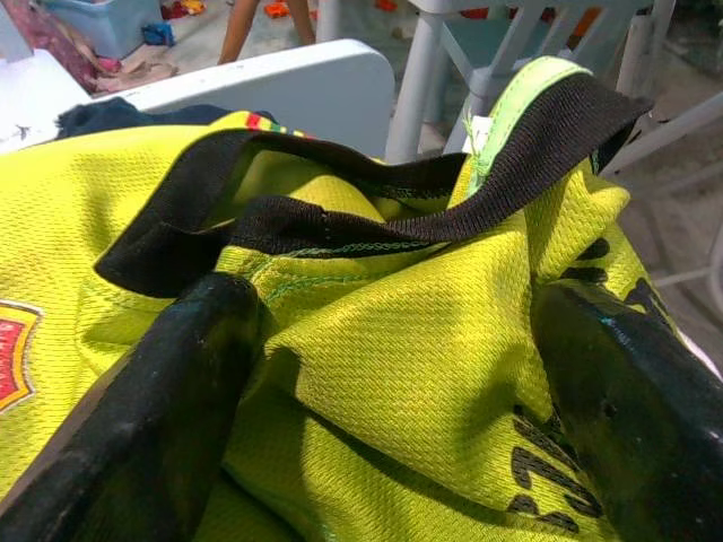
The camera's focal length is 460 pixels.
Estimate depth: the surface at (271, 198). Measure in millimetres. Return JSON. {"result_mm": 97}
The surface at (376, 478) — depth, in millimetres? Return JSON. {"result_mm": 89}
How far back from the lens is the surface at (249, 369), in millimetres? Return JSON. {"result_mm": 89}
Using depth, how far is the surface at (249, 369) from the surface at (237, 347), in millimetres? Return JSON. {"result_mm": 8}
